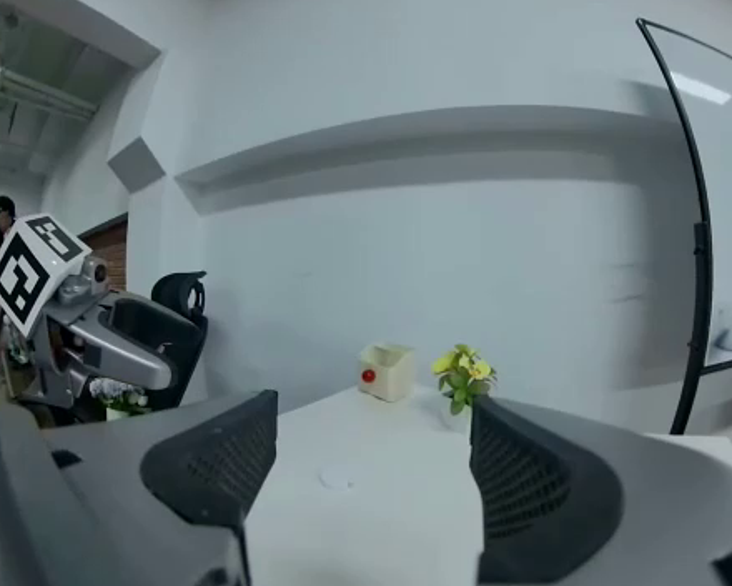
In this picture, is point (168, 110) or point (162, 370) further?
point (168, 110)

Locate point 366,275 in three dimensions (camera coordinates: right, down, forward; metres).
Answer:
(0.002, -0.055, 0.791)

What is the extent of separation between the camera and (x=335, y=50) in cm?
60.9

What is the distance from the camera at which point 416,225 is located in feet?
2.39

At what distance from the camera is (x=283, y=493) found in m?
0.28

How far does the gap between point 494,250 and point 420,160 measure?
358 mm

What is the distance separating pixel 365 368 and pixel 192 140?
1.09m

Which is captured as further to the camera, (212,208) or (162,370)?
(212,208)

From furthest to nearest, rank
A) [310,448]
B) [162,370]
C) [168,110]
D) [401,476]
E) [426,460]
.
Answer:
1. [168,110]
2. [310,448]
3. [426,460]
4. [401,476]
5. [162,370]

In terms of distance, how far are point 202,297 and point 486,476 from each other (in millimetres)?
916

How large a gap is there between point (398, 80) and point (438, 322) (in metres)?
0.71

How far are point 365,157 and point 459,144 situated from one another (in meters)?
0.31

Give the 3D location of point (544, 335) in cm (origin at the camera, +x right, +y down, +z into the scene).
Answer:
(52.5, 13.3, 64.2)

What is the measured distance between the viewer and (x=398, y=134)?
2.204 ft

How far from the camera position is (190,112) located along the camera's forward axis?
0.82m

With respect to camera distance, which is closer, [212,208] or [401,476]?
[401,476]

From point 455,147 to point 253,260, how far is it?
819mm

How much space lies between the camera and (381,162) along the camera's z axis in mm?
742

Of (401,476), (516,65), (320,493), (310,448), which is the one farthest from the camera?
(516,65)

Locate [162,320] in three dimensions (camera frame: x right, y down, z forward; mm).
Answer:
(-217, 32, 228)

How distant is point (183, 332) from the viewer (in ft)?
0.77

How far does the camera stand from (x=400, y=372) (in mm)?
554

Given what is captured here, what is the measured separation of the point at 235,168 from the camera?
34.24 inches
